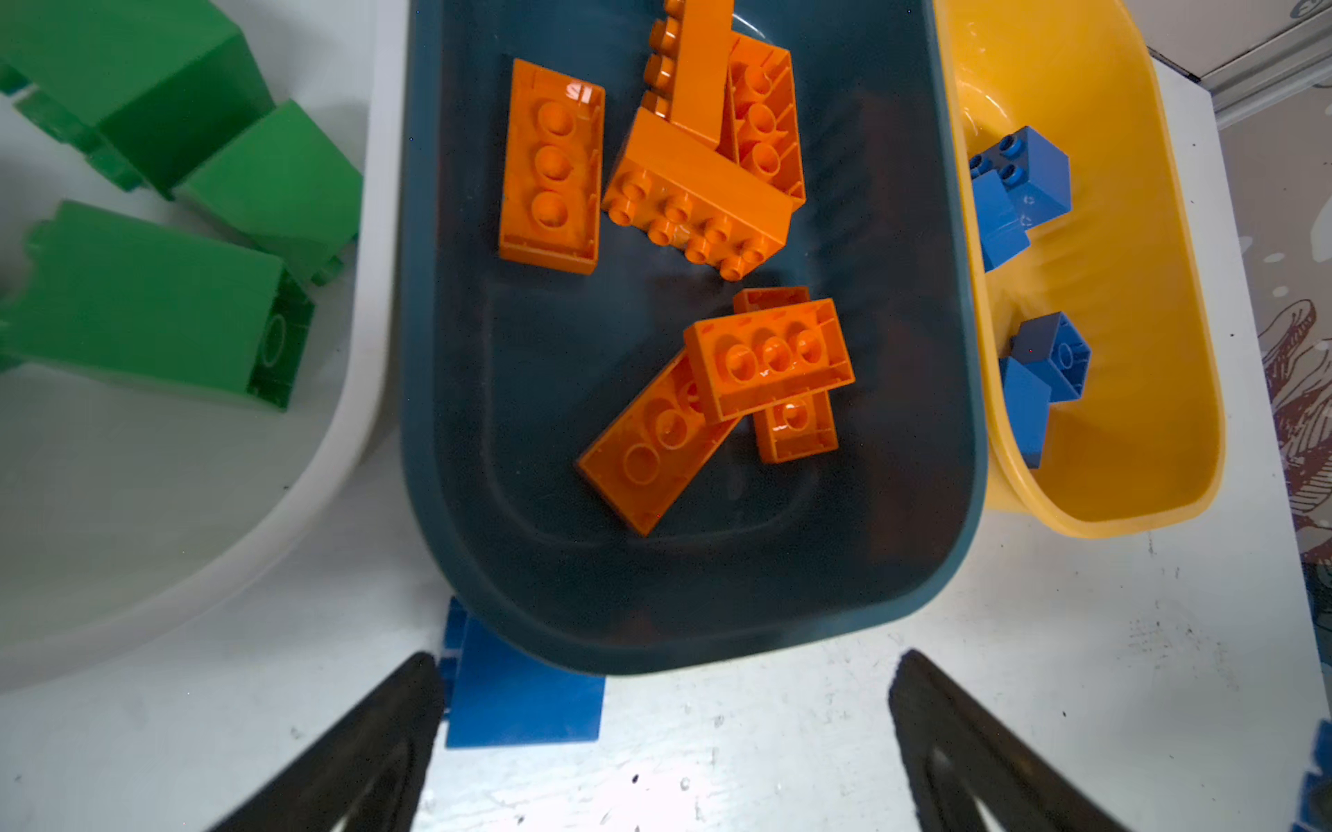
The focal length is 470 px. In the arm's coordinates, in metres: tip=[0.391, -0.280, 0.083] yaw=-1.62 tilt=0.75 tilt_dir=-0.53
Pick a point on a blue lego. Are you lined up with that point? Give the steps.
Blue lego: pixel (1052, 348)
Spot straight below the gripper: (652, 669)
Offset right in the image ~ 0.231 m
Offset up in the image ~ 0.101 m
Image right, in the arm's axes = (cos(yaw), sin(yaw)) = (cos(-1.62), sin(-1.62)) = (-0.049, -0.999)
Image up, in the arm's axes = (-sin(yaw), cos(yaw)) = (0.999, -0.049)
Move = offset right * image right + offset up * image up = 0.231 * (-0.049, -0.999) + 0.101 * (0.999, -0.049) = (0.090, -0.236) m
Target = tip + move = (0.391, -0.280) + (0.090, -0.236) = (0.481, -0.516) m
Distance to move = sqrt(0.090**2 + (-0.236)**2) = 0.253 m
Lined up (within 0.02 m)? 0.253 >= 0.02, so no
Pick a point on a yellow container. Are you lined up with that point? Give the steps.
Yellow container: pixel (1047, 64)
Spot straight below the gripper: (652, 669)
Offset right in the image ~ 0.244 m
Offset up in the image ~ 0.252 m
Image right, in the arm's axes = (cos(yaw), sin(yaw)) = (cos(-1.62), sin(-1.62)) = (-0.049, -0.999)
Image up, in the arm's axes = (-sin(yaw), cos(yaw)) = (0.999, -0.049)
Move = offset right * image right + offset up * image up = 0.244 * (-0.049, -0.999) + 0.252 * (0.999, -0.049) = (0.240, -0.256) m
Target = tip + move = (0.391, -0.280) + (0.240, -0.256) = (0.631, -0.536) m
Distance to move = sqrt(0.240**2 + (-0.256)**2) = 0.351 m
Lined up (within 0.02 m)? 0.351 >= 0.02, so no
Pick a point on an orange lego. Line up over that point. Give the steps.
Orange lego: pixel (557, 108)
Spot straight below the gripper: (652, 669)
Offset right in the image ~ -0.016 m
Offset up in the image ~ 0.158 m
Image right, in the arm's axes = (cos(yaw), sin(yaw)) = (cos(-1.62), sin(-1.62)) = (-0.049, -0.999)
Image up, in the arm's axes = (-sin(yaw), cos(yaw)) = (0.999, -0.049)
Move = offset right * image right + offset up * image up = -0.016 * (-0.049, -0.999) + 0.158 * (0.999, -0.049) = (0.159, 0.008) m
Target = tip + move = (0.391, -0.280) + (0.159, 0.008) = (0.550, -0.272) m
Distance to move = sqrt(0.159**2 + 0.008**2) = 0.159 m
Lined up before moving (within 0.02 m)? 0.159 >= 0.02, so no
